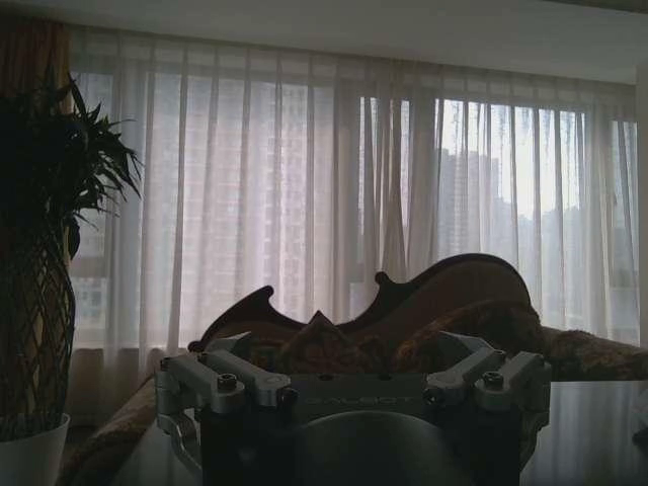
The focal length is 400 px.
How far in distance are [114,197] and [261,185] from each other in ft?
2.812

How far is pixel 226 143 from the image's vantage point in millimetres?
2431

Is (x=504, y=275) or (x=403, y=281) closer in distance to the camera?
(x=504, y=275)

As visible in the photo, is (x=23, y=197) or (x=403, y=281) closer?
(x=23, y=197)

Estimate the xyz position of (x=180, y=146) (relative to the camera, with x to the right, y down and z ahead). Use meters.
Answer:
(-0.860, -0.599, 2.380)

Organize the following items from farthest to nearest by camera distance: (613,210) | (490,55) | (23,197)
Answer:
(613,210)
(490,55)
(23,197)

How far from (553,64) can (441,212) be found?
110.4cm

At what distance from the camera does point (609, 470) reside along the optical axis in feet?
1.318

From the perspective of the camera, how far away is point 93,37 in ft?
7.580

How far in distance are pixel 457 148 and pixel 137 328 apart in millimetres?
2327

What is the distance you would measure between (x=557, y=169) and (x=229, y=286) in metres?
2.370

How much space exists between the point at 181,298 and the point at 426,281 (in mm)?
1412

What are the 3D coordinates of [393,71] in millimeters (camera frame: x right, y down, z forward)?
(458, -1157, 2622)

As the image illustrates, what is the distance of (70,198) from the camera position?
1.624 meters

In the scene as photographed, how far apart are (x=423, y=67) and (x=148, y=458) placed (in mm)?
2818

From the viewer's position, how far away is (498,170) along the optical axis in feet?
8.900

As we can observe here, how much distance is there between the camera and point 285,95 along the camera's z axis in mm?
2497

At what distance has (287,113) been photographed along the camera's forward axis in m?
2.495

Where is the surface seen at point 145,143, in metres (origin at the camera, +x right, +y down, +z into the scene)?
(-1.065, -0.613, 2.358)

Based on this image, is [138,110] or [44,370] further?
[138,110]

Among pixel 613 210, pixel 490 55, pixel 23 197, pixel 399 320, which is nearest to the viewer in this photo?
pixel 23 197

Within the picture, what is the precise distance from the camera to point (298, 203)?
97.77 inches

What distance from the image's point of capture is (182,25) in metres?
2.164
